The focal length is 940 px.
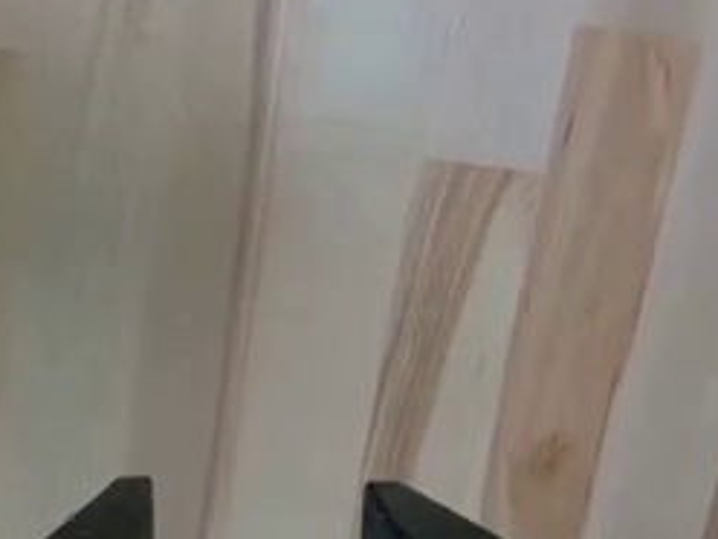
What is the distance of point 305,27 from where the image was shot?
1.036 feet

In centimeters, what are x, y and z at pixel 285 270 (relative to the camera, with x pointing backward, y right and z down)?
(-32.8, -2.7, 0.1)

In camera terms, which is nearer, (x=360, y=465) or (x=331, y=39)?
(x=331, y=39)

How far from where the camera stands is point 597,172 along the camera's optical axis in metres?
0.342

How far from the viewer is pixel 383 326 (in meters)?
0.337

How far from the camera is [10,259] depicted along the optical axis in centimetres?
31.0

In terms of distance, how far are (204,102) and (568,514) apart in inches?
7.90

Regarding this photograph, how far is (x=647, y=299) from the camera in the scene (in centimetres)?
35.3

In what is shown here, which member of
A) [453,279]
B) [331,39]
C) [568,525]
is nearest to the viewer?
[331,39]

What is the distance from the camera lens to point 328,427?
1.115 ft

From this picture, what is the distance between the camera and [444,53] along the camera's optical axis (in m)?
0.325

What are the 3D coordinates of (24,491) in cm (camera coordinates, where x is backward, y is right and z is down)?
(-32.3, -12.2, 8.1)

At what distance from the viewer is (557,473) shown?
0.359 meters

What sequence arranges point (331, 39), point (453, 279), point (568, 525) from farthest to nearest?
1. point (568, 525)
2. point (453, 279)
3. point (331, 39)

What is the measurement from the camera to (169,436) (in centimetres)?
33.0

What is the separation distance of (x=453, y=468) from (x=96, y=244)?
0.152 metres

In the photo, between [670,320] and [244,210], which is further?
[670,320]

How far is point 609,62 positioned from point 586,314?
8.5 cm

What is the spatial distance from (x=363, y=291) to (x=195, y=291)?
58mm

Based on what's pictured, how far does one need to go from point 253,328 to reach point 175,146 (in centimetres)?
6.8

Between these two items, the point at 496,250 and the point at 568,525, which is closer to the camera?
the point at 496,250

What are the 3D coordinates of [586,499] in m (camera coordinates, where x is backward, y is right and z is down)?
(-0.363, 0.082, 0.086)

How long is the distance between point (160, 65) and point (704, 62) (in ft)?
0.587
